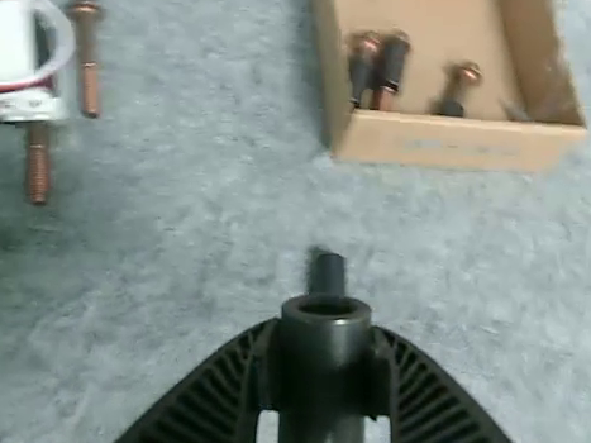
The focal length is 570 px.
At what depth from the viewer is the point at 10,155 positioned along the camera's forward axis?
31.4 cm

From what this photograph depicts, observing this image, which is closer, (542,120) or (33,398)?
(33,398)

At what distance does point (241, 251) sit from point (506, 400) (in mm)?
171

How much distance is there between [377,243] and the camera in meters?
0.336

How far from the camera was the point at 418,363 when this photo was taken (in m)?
0.110

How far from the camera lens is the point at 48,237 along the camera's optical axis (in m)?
0.301

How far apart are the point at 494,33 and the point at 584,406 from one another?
0.275 metres

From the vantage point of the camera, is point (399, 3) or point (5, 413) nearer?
point (5, 413)

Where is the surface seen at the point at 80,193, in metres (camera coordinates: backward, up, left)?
(-0.314, 0.015, 0.112)

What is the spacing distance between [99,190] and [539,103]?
0.287 meters

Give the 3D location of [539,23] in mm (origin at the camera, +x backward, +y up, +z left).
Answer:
(-389, 139, -171)

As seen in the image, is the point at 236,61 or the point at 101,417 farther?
the point at 236,61

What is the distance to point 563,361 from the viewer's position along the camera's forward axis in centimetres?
32.8

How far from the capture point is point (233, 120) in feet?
1.154

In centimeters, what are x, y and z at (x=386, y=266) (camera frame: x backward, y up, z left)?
(-33.1, -2.6, -5.3)

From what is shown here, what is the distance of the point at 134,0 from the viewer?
0.375 m

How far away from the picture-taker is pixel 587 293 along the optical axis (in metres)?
0.351

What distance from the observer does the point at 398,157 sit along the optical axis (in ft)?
1.155

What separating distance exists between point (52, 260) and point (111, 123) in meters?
0.085

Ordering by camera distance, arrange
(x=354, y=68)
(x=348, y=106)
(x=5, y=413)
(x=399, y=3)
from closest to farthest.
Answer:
(x=5, y=413)
(x=348, y=106)
(x=354, y=68)
(x=399, y=3)

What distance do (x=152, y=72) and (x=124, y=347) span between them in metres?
0.165

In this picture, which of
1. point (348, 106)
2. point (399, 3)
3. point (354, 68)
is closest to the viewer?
point (348, 106)

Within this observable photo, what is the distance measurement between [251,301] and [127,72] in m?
0.157
